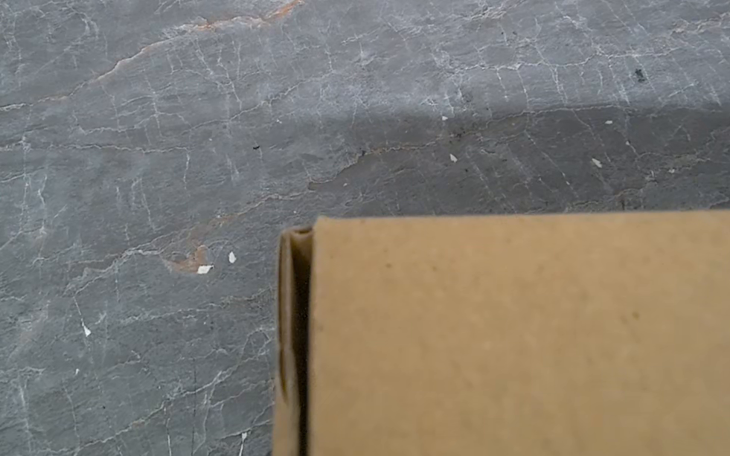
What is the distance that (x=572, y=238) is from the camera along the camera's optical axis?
0.253 feet

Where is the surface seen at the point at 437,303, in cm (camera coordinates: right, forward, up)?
(0.9, 6.8, -0.9)

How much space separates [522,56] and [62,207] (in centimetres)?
26.7

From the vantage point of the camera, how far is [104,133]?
0.873 feet

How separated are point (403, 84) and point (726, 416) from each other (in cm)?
24.4

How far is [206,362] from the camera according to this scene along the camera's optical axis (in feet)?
0.720

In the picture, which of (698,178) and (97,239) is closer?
(97,239)

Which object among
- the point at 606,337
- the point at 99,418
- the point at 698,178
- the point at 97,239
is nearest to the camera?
the point at 606,337

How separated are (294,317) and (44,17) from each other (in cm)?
33.6

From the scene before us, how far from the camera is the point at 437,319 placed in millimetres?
67

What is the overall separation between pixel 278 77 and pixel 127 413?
0.181 metres

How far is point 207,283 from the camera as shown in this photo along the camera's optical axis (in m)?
0.234

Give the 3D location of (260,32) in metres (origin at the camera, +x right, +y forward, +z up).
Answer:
(-0.066, 0.299, 0.114)

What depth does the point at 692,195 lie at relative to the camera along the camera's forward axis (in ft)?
0.863

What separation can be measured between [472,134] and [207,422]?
186 mm

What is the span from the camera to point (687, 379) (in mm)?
65

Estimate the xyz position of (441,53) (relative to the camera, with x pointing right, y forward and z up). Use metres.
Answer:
(0.043, 0.296, 0.097)

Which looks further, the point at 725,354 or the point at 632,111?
the point at 632,111

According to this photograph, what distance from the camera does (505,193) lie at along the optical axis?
259 mm

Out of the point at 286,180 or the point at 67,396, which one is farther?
the point at 286,180

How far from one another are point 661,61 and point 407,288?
0.296 m

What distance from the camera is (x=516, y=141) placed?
0.272 metres

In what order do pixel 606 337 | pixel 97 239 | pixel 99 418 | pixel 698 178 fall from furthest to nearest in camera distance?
pixel 698 178 > pixel 97 239 > pixel 99 418 > pixel 606 337
